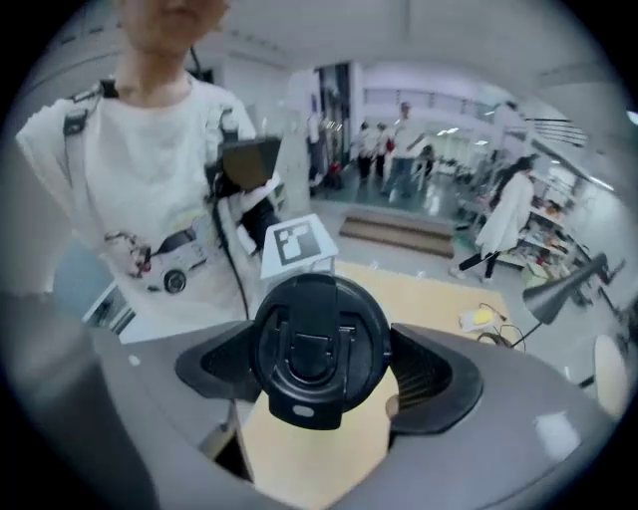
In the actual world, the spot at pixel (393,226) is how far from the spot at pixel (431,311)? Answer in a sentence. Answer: The vector from the spot at pixel (393,226) to the spot at pixel (431,311) has a length of 1869 millimeters.
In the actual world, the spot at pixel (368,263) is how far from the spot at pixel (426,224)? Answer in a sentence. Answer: The vector from the spot at pixel (368,263) to the spot at pixel (426,224) has a length of 1225 millimeters.
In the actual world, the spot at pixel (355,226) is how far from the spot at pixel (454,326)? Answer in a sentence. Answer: The vector from the spot at pixel (355,226) to the spot at pixel (454,326) has a length of 1986 millimeters.
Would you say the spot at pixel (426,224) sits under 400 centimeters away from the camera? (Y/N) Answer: Y
